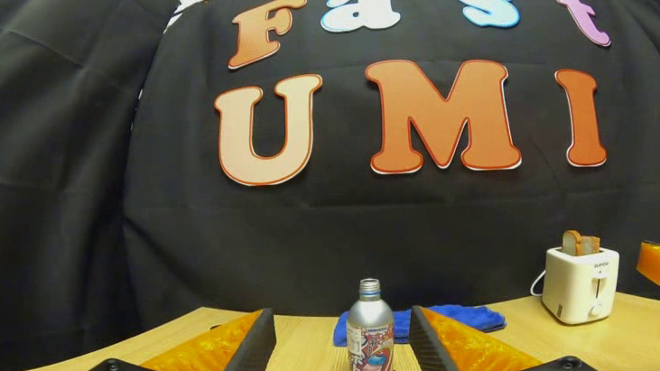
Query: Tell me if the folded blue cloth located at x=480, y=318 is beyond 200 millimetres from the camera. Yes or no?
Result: yes
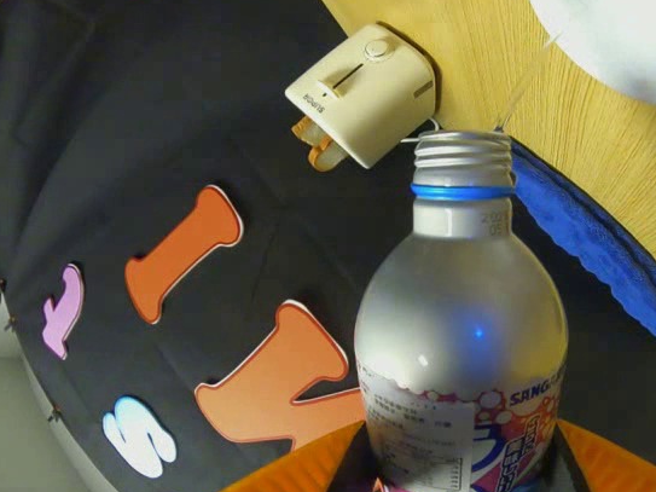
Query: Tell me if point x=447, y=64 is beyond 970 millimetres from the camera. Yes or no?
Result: no
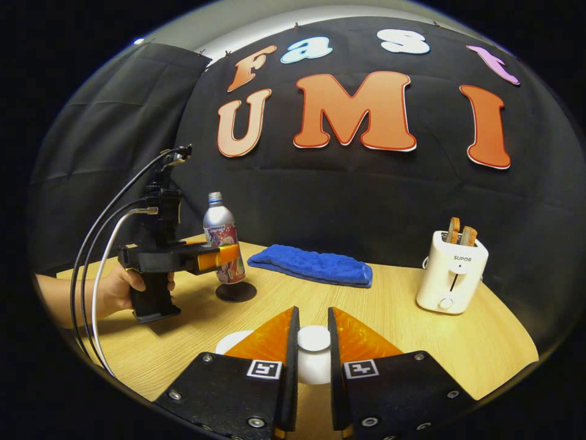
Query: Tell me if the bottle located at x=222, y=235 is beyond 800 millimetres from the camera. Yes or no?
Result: no
